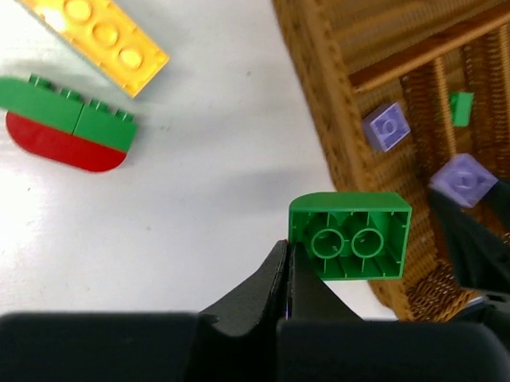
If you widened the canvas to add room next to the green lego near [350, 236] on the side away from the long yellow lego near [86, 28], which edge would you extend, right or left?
right

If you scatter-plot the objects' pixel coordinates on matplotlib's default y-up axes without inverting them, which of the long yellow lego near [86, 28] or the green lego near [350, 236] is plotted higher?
the green lego

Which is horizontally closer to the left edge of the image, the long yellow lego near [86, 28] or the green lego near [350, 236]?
the long yellow lego

